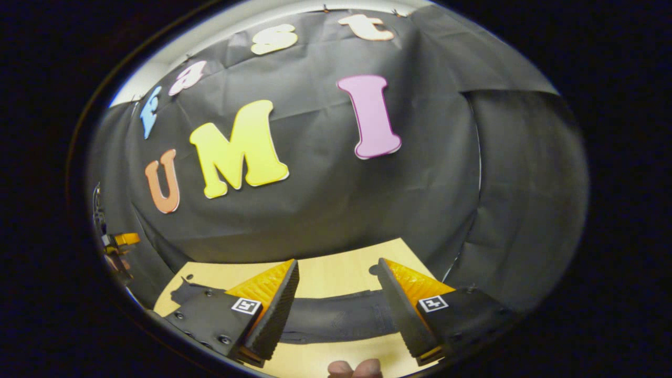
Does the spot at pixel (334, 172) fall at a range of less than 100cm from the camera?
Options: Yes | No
Yes
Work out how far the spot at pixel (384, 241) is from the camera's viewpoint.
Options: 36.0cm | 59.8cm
59.8cm
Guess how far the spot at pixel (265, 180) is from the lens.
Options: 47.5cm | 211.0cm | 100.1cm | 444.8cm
47.5cm
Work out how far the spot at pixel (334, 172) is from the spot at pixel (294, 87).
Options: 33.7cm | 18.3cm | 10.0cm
33.7cm
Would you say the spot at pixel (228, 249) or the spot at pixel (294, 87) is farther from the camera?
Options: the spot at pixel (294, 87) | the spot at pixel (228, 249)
the spot at pixel (228, 249)
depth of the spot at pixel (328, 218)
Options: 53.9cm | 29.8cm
53.9cm
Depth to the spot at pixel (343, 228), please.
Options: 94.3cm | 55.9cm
55.9cm
